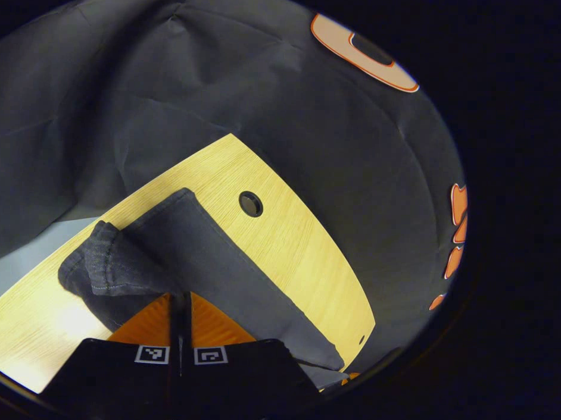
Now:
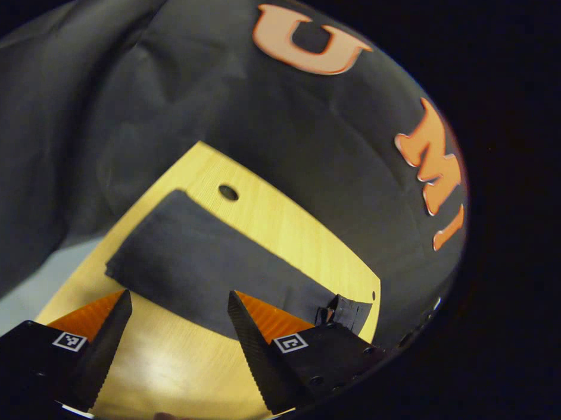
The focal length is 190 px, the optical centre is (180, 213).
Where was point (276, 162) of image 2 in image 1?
[316, 175]
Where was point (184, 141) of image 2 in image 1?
[216, 129]
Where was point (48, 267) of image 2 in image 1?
[51, 234]
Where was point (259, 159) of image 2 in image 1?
[297, 167]
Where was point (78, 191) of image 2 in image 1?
[92, 165]
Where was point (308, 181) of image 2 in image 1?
[347, 208]
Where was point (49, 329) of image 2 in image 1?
on the gripper
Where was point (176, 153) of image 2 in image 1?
[204, 141]
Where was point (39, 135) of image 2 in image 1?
[53, 103]
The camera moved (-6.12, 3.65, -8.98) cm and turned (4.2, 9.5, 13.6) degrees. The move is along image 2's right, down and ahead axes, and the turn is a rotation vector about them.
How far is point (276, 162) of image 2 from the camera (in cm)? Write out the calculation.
Same point in image 1: (316, 175)
Lens distortion: too large to triangulate
Depth ≈ 50.6 cm
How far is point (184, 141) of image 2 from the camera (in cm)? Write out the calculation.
Same point in image 1: (216, 129)
Lens distortion: too large to triangulate
Depth ≈ 61.2 cm
